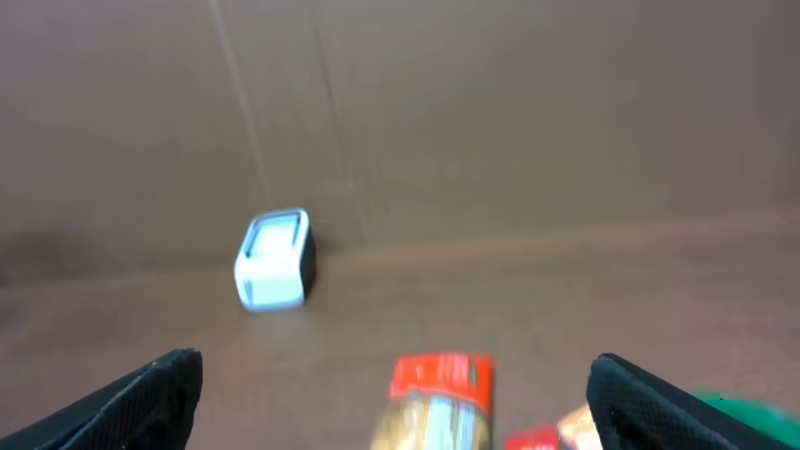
If the blurred cracker pack drifted to the left in the image and the scanner didn't move, would the two get closer horizontally? Answer: yes
From the camera's view, is it untrue that the scanner is not to the right of the blurred cracker pack? Answer: no
